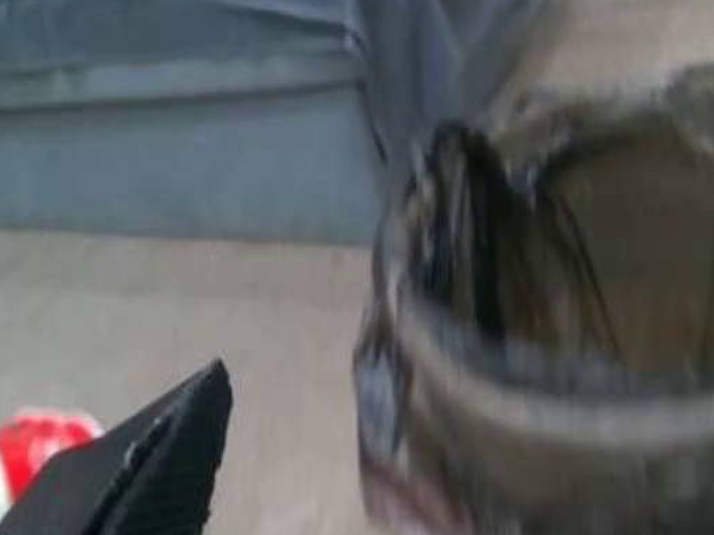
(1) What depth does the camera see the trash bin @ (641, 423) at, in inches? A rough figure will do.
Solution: Roughly 9 in.
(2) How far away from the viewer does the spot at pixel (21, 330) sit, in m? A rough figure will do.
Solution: The spot at pixel (21, 330) sits about 1.07 m away.
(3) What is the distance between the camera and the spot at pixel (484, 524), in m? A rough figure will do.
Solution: The depth is 0.30 m.
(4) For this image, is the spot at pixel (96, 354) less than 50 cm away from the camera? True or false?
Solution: false
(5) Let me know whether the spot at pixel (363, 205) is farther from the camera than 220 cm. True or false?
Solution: false
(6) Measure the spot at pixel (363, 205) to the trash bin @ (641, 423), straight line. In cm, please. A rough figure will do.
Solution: I'd say 73 cm.
